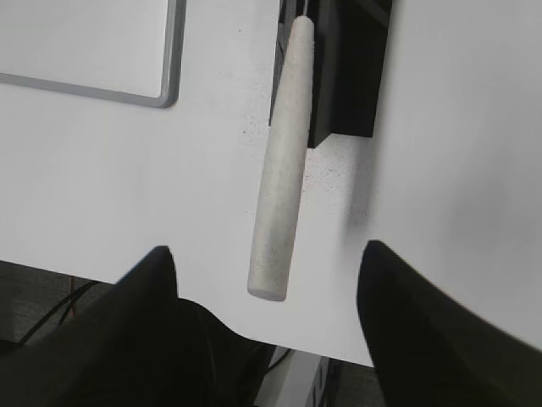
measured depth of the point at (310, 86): 18.3 centimetres
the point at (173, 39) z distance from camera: 32.4 centimetres
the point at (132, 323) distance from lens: 8.7 centimetres
